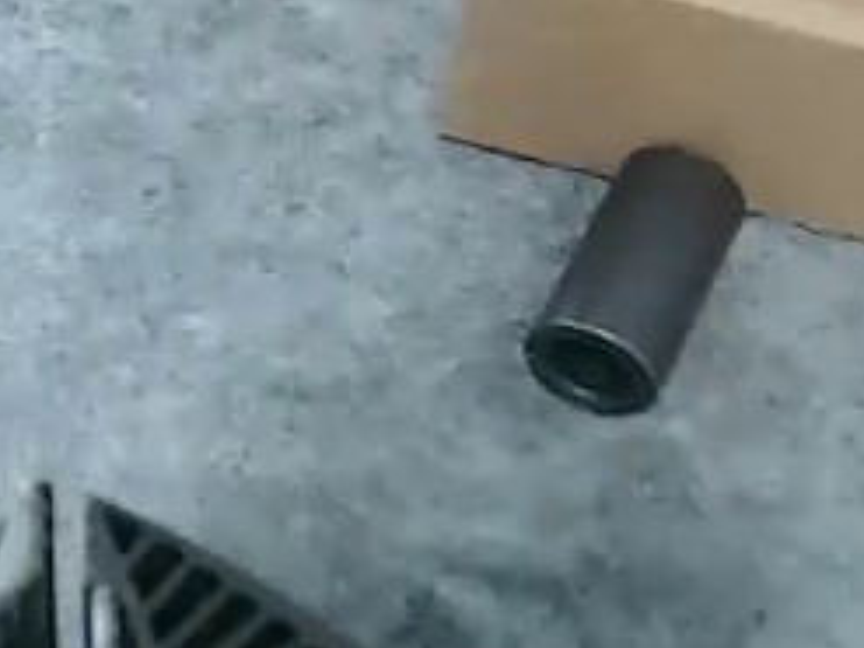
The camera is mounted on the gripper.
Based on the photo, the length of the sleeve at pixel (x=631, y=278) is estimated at 3.7cm.
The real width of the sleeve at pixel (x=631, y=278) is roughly 1.7cm.
